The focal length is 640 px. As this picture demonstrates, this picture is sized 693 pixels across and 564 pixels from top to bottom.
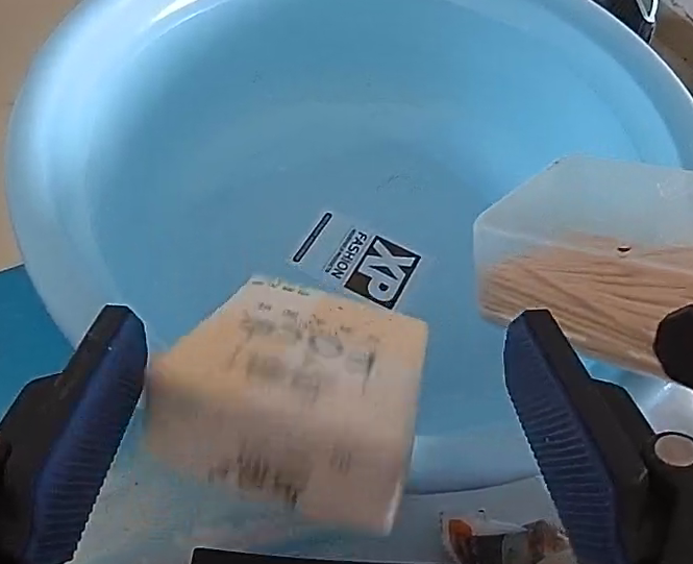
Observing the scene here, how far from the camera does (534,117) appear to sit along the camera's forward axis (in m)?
0.28

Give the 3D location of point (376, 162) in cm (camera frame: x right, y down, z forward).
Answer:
(1.4, -5.6, 29.8)

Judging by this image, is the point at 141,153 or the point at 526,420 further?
the point at 141,153

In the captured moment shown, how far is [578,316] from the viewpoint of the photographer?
0.496ft

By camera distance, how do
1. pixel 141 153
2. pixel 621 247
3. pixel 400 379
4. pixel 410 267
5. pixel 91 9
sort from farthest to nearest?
pixel 410 267
pixel 141 153
pixel 91 9
pixel 621 247
pixel 400 379

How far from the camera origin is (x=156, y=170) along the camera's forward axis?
0.24 metres

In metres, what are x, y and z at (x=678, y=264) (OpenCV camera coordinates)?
(0.082, -0.001, 0.143)

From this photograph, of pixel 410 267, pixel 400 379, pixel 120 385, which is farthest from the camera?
pixel 410 267

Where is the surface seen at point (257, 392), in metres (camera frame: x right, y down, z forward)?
(-0.016, 0.020, 0.114)

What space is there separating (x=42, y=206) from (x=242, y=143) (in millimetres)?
129

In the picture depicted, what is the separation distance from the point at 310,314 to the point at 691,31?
153.1 centimetres

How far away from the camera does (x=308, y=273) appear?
26.7 cm

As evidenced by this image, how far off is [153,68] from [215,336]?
16.1 centimetres

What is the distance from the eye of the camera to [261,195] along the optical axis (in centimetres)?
27.9

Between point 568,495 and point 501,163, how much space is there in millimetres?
234

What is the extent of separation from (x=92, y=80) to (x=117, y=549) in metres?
0.17

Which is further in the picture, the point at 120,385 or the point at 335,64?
the point at 335,64

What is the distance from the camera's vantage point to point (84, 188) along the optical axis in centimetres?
19.7

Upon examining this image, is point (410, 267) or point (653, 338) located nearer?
point (653, 338)

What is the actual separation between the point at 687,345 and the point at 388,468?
68 mm

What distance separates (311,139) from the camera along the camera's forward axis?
292mm

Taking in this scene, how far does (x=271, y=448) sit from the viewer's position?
0.368 ft

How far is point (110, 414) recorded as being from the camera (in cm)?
9.6
